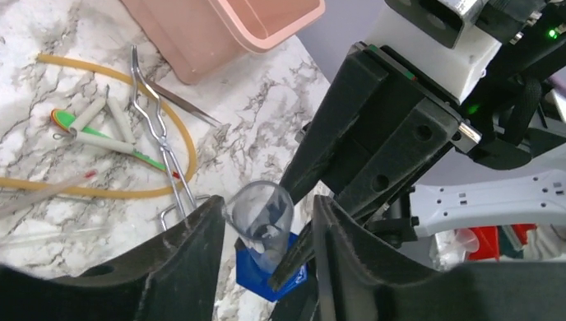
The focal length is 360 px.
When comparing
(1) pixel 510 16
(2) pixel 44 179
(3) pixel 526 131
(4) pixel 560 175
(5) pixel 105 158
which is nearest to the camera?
(1) pixel 510 16

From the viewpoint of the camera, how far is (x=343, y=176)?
213 mm

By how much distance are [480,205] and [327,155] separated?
345mm

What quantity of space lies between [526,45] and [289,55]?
1.643 ft

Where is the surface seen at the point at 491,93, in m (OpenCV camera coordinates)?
(0.143, -0.046, 0.240)

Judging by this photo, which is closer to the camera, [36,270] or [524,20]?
[524,20]

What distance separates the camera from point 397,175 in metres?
0.174

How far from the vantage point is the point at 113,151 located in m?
0.376

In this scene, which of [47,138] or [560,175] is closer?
[47,138]

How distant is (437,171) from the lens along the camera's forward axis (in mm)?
800

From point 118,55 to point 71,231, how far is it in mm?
207

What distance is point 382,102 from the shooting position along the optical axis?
7.12 inches

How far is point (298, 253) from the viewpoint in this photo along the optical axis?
18.7 centimetres

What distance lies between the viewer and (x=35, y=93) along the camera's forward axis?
0.340 m

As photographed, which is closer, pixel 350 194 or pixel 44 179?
pixel 350 194

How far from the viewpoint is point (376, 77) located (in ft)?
0.547

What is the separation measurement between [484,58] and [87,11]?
416mm

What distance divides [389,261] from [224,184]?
40.1cm

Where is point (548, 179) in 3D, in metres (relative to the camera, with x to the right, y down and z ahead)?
(0.326, 0.023, 0.428)

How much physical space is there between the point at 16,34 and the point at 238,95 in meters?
0.272

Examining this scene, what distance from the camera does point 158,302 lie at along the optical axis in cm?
6.5

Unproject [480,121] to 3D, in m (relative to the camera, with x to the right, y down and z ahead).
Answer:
(0.144, -0.029, 0.256)

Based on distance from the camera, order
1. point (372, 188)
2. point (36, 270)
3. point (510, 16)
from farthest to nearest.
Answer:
point (36, 270) → point (372, 188) → point (510, 16)
